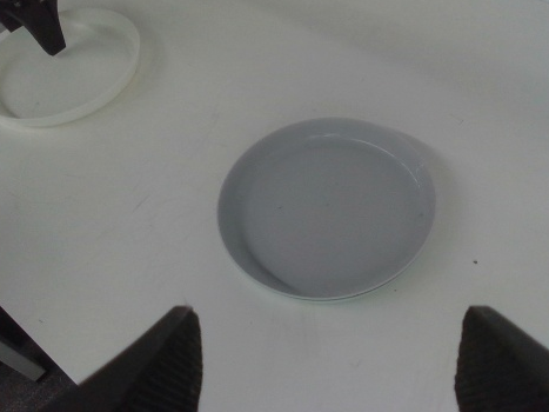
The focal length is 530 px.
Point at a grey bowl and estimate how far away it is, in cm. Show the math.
Location: (327, 201)
Edge pixels: (218, 208), (434, 208)
Size in the image = 434 − 218 = 216 px
Actual size ≈ 17.9 cm
Distance from the camera = focal length × actual size / size in the image = 530 × 17.9 / 216 = 43.9 cm
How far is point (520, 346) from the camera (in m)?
0.095
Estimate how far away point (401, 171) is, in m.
0.464
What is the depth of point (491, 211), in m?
0.435
